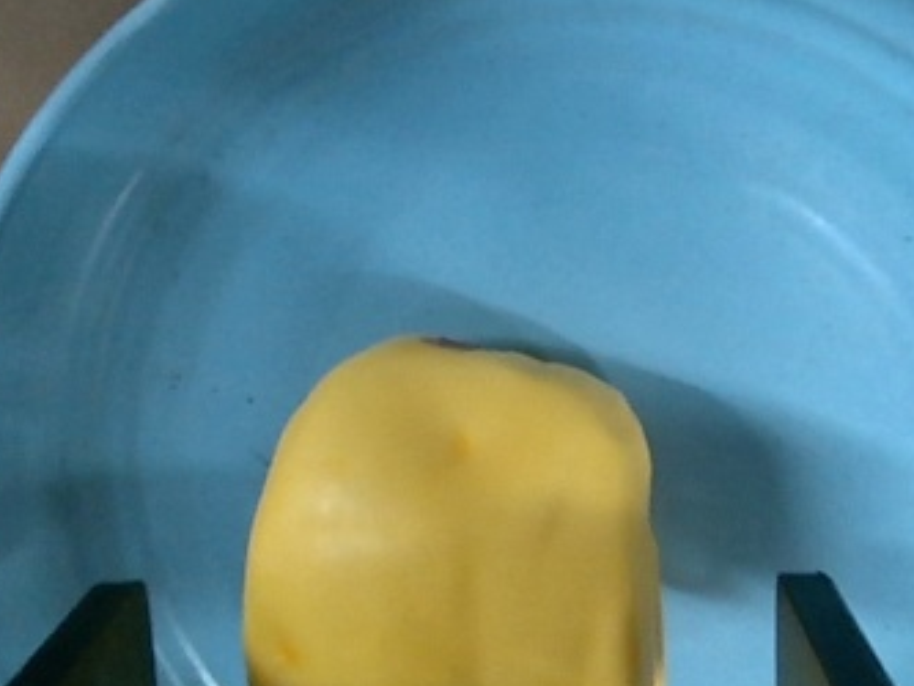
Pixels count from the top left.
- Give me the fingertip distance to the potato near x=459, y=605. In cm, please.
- 3.6 centimeters.
